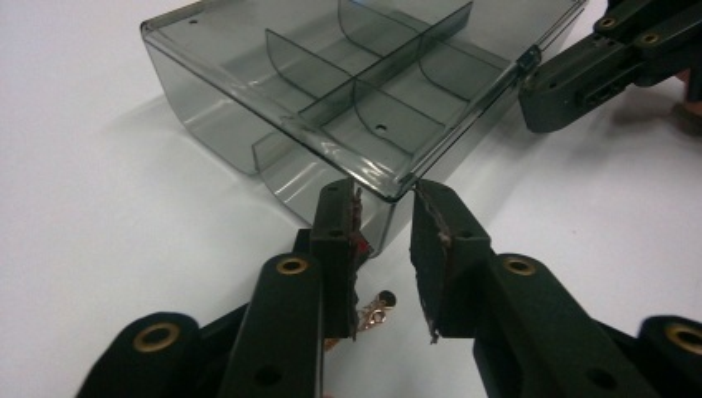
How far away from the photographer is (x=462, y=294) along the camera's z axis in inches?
2.84

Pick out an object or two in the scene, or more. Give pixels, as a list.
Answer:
- flat lid (331, 85)

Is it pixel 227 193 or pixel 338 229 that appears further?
pixel 227 193

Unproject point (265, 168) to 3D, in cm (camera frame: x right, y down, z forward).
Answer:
(-3.3, -1.2, 14.2)

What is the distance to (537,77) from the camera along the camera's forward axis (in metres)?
0.153

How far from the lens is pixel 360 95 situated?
17.8cm

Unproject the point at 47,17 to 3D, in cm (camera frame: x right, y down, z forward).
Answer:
(-19.3, -11.6, 22.8)

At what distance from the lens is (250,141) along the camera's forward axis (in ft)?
0.440

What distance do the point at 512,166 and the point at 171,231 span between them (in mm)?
158

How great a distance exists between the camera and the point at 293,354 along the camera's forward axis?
51 mm

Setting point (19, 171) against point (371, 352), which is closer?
point (371, 352)

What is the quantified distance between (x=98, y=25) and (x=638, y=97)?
346 millimetres

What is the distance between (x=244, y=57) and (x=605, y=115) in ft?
0.684

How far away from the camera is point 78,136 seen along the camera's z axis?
0.547ft

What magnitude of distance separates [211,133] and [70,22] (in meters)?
0.163

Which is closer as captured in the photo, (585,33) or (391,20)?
(391,20)

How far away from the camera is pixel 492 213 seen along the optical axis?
0.158 meters

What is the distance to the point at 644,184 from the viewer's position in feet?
0.579
